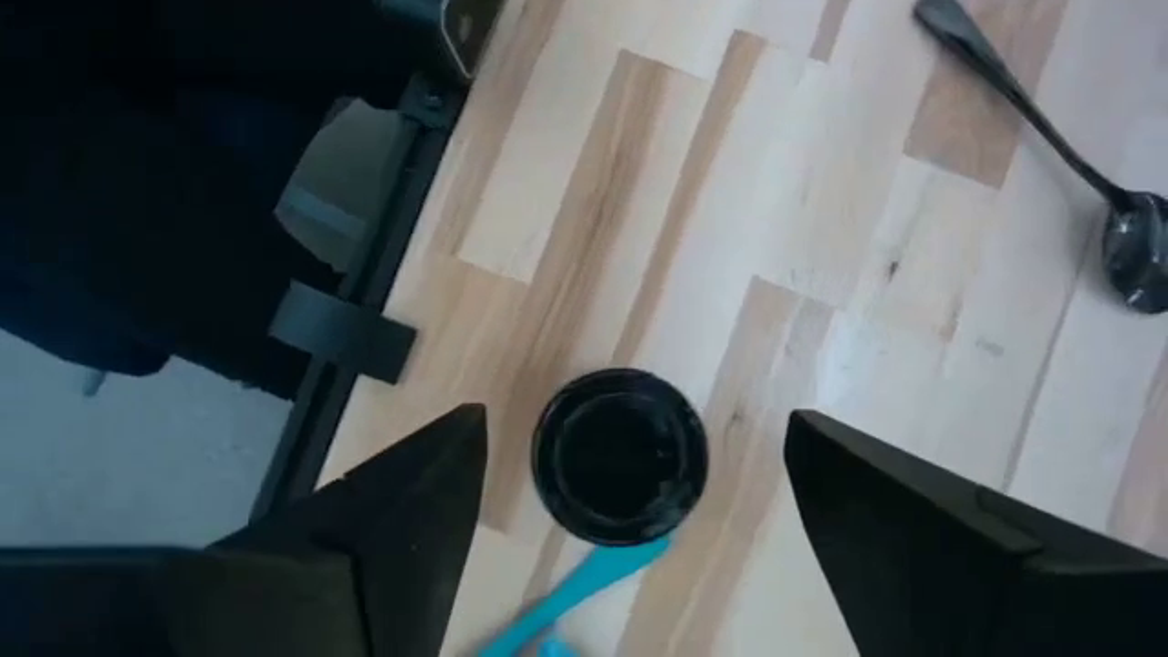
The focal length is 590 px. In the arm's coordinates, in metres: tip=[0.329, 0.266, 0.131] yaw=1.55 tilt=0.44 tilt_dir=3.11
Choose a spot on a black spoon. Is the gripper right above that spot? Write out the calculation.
Black spoon: at (1041, 110)
Spot straight below the gripper: (627, 418)
Offset right in the picture ≈ 0.190 m
Offset up in the picture ≈ 0.128 m
Picture right, in the arm's axes = (cos(yaw), sin(yaw)) = (cos(1.55), sin(1.55)) = (0.021, 1.000)
Picture up, in the arm's axes = (-sin(yaw), cos(yaw)) = (-1.000, 0.021)
Move = offset right × picture right + offset up × picture up = 0.190 × (0.021, 1.000) + 0.128 × (-1.000, 0.021) = (-0.124, 0.193) m
Goal = tip + move = (0.329, 0.266) + (-0.124, 0.193) = (0.205, 0.459) m
Length of the move = √((-0.124)² + 0.193²) = 0.229 m
Lined up (within 0.02 m)? 0.229 ≥ 0.02, so no
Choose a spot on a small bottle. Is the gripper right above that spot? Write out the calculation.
Small bottle: at (621, 455)
Spot straight below the gripper: (627, 418)
Offset right in the picture ≈ -0.001 m
Offset up in the picture ≈ -0.009 m
Picture right, in the arm's axes = (cos(yaw), sin(yaw)) = (cos(1.55), sin(1.55)) = (0.021, 1.000)
Picture up, in the arm's axes = (-sin(yaw), cos(yaw)) = (-1.000, 0.021)
Move = offset right × picture right + offset up × picture up = -0.001 × (0.021, 1.000) + (-0.009) × (-1.000, 0.021) = (0.009, -0.001) m
Goal = tip + move = (0.329, 0.266) + (0.009, -0.001) = (0.338, 0.265) m
Length of the move = √(0.009² + (-0.001)²) = 0.009 m
Lined up (within 0.02 m)? 0.009 < 0.02, so yes
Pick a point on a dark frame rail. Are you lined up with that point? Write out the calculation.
Dark frame rail: at (378, 260)
Spot straight below the gripper: (627, 418)
Offset right in the picture ≈ -0.097 m
Offset up in the picture ≈ 0.060 m
Picture right, in the arm's axes = (cos(yaw), sin(yaw)) = (cos(1.55), sin(1.55)) = (0.021, 1.000)
Picture up, in the arm's axes = (-sin(yaw), cos(yaw)) = (-1.000, 0.021)
Move = offset right × picture right + offset up × picture up = -0.097 × (0.021, 1.000) + 0.060 × (-1.000, 0.021) = (-0.062, -0.096) m
Goal = tip + move = (0.329, 0.266) + (-0.062, -0.096) = (0.267, 0.170) m
Length of the move = √((-0.062)² + (-0.096)²) = 0.114 m
Lined up (within 0.02 m)? 0.114 ≥ 0.02, so no
